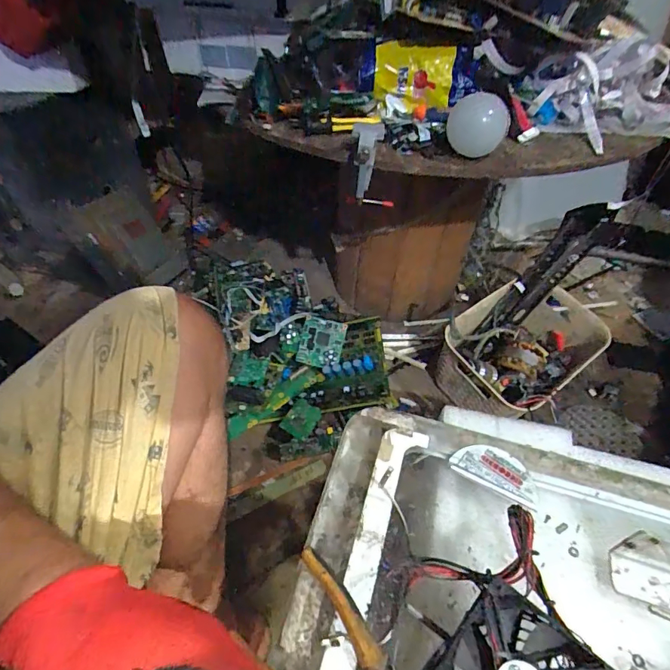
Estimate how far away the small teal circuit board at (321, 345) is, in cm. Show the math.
Edge pixels: (328, 319), (316, 368)
Physical size ≈ 9.8 cm
Size in pixels = √((328 - 316)² + (368 - 319)²) = 50 px
Focal length ≈ 430 px
Depth = focal length · physical size / size in pixels = 430 · 9.8 / 50 = 84.3 cm
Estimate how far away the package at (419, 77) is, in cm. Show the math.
Edge pixels: (373, 69), (477, 69)
Physical size ≈ 13.6 cm
Size in pixels = 477 - 373 = 104 px
Depth = focal length · physical size / size in pixels = 430 · 13.6 / 104 = 56.2 cm
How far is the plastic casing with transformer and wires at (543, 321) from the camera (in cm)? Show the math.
Edge pixels: (451, 403), (573, 296)
Physical size ≈ 30.5 cm
Size in pixels = √((573 - 451)² + (403 - 296)²) = 162 px
Depth = focal length · physical size / size in pixels = 430 · 30.5 / 162 = 81.0 cm
